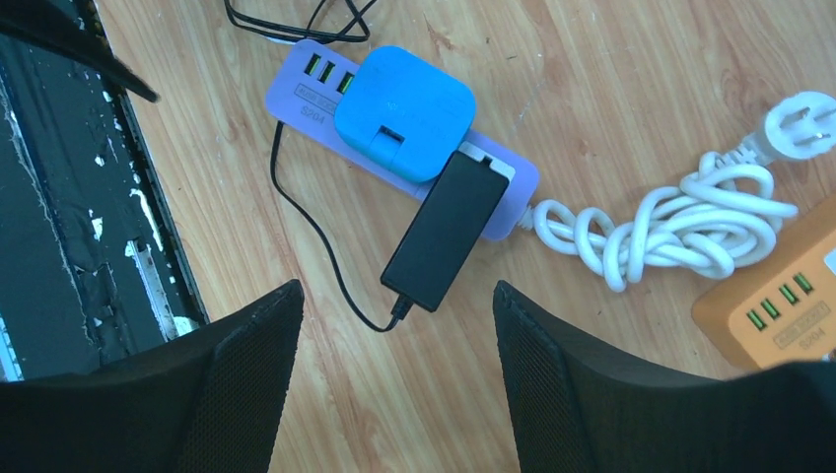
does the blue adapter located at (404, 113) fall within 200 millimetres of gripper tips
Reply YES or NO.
YES.

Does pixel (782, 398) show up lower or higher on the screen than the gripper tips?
Lower.

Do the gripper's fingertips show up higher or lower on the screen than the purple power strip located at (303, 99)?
Lower.

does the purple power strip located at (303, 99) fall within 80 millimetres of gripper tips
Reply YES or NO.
NO.

